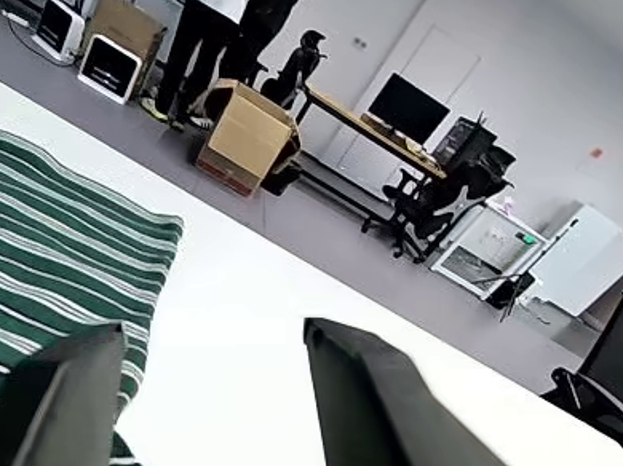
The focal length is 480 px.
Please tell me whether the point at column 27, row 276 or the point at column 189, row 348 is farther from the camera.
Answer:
point at column 189, row 348
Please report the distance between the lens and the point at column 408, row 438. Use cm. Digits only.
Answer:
6.3
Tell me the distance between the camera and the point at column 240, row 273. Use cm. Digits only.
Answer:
40.1
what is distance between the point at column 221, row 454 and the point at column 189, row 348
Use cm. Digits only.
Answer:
7.5
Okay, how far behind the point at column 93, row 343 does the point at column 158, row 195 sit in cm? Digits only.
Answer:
34.6
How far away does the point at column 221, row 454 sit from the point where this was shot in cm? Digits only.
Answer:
23.0
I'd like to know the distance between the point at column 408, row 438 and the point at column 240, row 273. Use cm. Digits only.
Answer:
34.6
